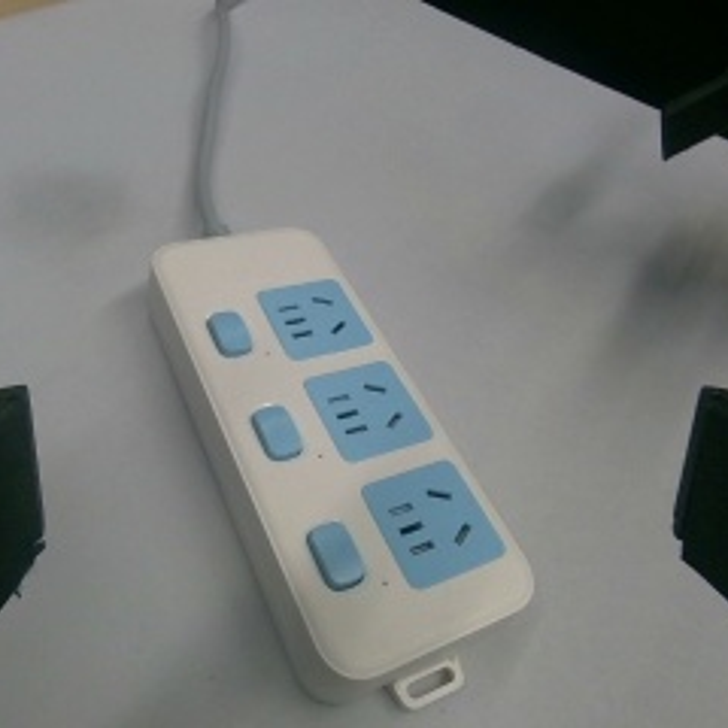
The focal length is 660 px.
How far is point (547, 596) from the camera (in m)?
0.21
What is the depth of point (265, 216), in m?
0.32
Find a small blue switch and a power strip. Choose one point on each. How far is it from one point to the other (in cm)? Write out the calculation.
Small blue switch: at (332, 541), depth ≈ 17.9 cm
Power strip: at (383, 553), depth ≈ 18.2 cm
Offset in the image plane ≈ 1.5 cm
Depth offset = 18.2 - 17.9 = 0.3 cm
Straight-line distance = √(offset in the image plane² + depth offset²) = √(1.5² + 0.3²) = 1.5 cm
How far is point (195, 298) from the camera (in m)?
0.23
